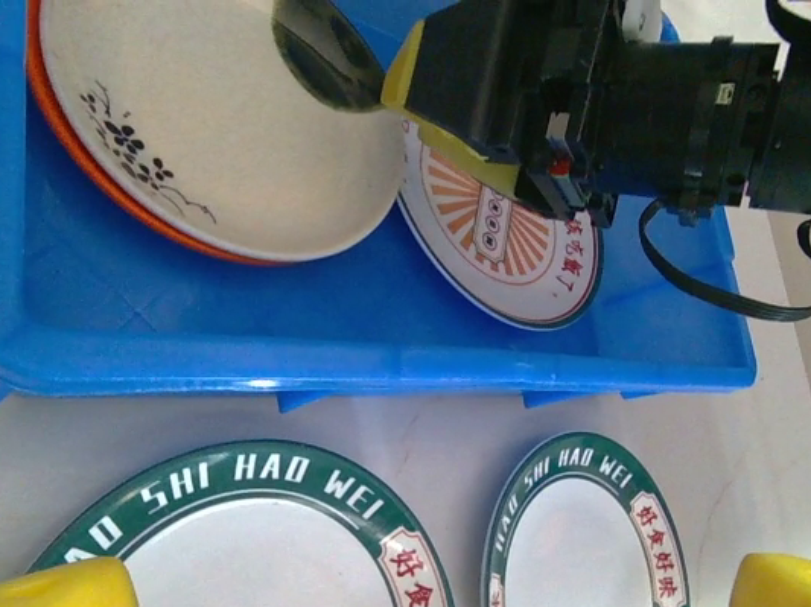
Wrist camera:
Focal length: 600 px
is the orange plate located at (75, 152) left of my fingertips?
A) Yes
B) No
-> A)
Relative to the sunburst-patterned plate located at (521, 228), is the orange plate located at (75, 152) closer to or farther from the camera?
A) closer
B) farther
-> A)
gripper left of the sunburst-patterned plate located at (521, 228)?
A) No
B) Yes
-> B)
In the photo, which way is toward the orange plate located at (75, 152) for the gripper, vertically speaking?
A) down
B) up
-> B)
